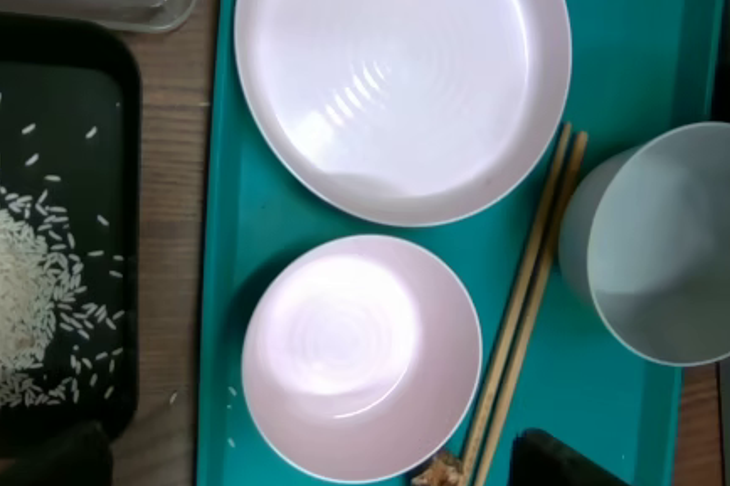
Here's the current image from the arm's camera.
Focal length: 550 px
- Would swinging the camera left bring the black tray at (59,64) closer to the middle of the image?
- Yes
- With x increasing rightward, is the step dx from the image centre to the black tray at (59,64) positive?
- No
